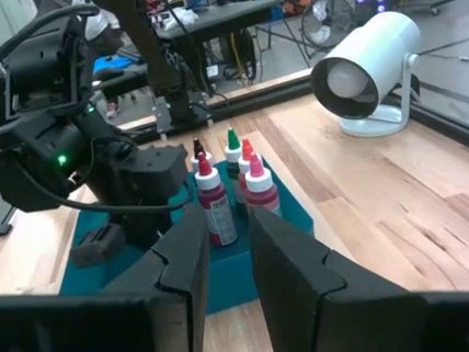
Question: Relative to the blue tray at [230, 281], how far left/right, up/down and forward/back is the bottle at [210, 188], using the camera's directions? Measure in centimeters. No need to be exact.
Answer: 2 left / 8 up / 6 forward

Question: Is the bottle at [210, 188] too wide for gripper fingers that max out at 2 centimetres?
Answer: yes

